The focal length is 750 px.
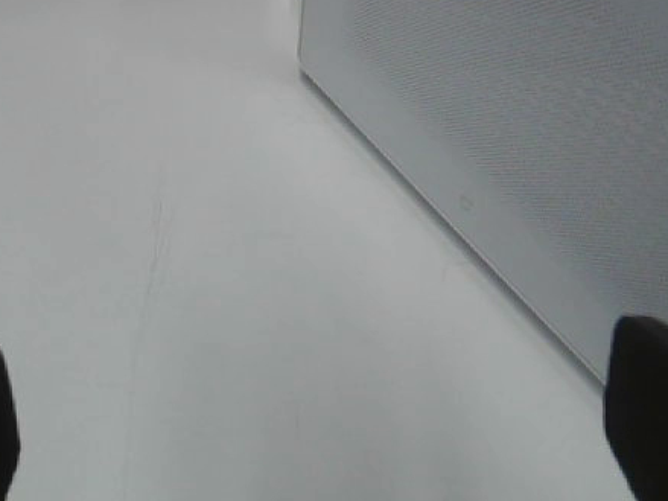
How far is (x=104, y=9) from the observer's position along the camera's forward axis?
0.576 metres

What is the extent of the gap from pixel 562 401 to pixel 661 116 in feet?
0.555

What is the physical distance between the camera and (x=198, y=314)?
42.2cm

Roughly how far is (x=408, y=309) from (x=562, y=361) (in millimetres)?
88

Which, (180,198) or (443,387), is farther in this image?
(180,198)

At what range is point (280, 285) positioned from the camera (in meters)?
0.439

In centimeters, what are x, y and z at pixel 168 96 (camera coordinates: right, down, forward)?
(-11.8, -10.9, 52.4)

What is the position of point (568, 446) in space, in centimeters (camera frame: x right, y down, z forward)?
(12.0, 10.0, 39.8)

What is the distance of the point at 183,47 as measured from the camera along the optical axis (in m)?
0.558

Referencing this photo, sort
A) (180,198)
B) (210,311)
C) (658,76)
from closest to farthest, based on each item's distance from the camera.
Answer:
(658,76) < (210,311) < (180,198)

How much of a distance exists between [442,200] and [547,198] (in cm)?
9.2

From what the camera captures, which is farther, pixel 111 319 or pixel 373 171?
pixel 373 171

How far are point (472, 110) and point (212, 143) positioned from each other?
18.4 centimetres

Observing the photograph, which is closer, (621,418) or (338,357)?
(621,418)

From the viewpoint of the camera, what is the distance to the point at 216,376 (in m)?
0.401

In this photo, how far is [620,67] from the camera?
0.319 m

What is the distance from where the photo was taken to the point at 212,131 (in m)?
0.508

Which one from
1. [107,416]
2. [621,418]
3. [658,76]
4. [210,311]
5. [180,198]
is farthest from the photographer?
[180,198]

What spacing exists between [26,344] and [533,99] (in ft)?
0.953

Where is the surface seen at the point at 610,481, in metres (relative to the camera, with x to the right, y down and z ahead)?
(0.138, 0.114, 0.389)

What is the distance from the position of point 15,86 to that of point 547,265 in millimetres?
374

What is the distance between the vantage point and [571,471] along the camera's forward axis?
15.38 inches

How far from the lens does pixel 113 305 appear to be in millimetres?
420
